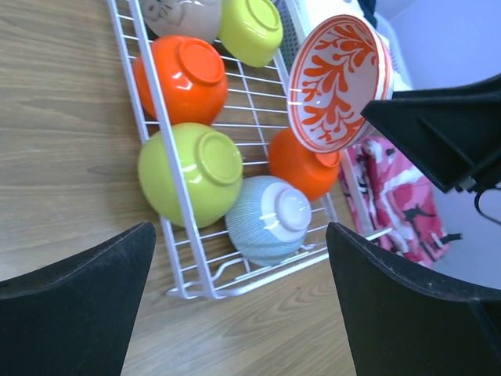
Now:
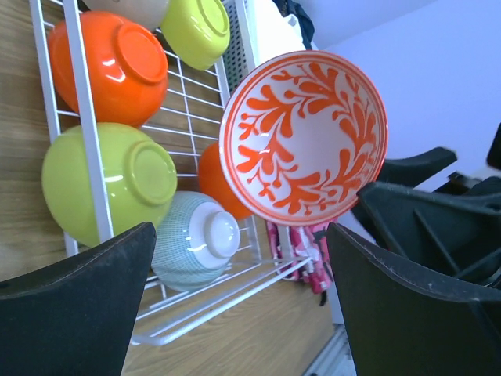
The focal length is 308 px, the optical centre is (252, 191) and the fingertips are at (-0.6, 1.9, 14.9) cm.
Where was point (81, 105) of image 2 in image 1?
[158, 112]
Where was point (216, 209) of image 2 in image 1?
[285, 187]
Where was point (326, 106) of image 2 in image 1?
[365, 55]
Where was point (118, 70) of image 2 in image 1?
[185, 80]
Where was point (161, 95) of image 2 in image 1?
[223, 93]
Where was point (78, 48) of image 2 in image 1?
[151, 69]
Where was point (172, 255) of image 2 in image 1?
[249, 231]
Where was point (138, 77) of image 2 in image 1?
[200, 81]
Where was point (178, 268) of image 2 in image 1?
[256, 242]
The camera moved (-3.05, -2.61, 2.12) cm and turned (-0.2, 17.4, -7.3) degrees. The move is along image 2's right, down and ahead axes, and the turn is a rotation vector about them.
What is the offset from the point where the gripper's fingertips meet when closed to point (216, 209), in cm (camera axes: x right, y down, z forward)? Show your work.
Match in image 1: (285, 187)
Lens distortion: small
With the camera's turn undone = (285, 187) rotated by (0.2, -17.4, 7.3) degrees = (191, 184)
Disparity in x = 191 − 216 = -25 px
Pixels from centre = 191 − 252 = -61 px
Depth = (focal length × move right − pixels from centre × move ahead) ÷ disparity = (308 × (-3.05) − (-61) × 2.12) ÷ (-25) = (-939.4 − (-129.32)) ÷ (-25) = -810.08 ÷ (-25) = 32.4 cm
Right of the camera = (x − centre x) × depth ÷ focal length = (216 − 252) × 32.4 ÷ 308 = -3.8 cm
Down from the camera = (y − centre y) × depth ÷ focal length = (209 − 191) × 32.4 ÷ 308 = 1.9 cm
From the fingertips = (right, down, depth) − fingertips = (-3.8, 1.9, 32.4) − (-0.6, 1.9, 14.9) = (-3.2, 0.0, 17.5) cm
Between the fingers? no
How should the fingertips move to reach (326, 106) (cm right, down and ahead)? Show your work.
Match in image 1: (365, 55)
Lens distortion: small
With the camera's turn undone = (365, 55) rotated by (0.2, -17.4, 7.3) degrees = (282, 72)
Disparity in x = 282 − 326 = -44 px
Pixels from centre = 282 − 252 = 30 px
Depth = (focal length × move right − pixels from centre × move ahead) ÷ disparity = (308 × (-3.05) − 30 × 2.12) ÷ (-44) = (-939.4 − 63.6) ÷ (-44) = -1003 ÷ (-44) = 22.8 cm
Right of the camera = (x − centre x) × depth ÷ focal length = (326 − 252) × 22.8 ÷ 308 = 5.5 cm
Down from the camera = (y − centre y) × depth ÷ focal length = (106 − 191) × 22.8 ÷ 308 = -6.3 cm
From the fingertips = (right, down, depth) − fingertips = (5.5, -6.3, 22.8) − (-0.6, 1.9, 14.9) = (6.1, -8.2, 7.9) cm
Between the fingers? no
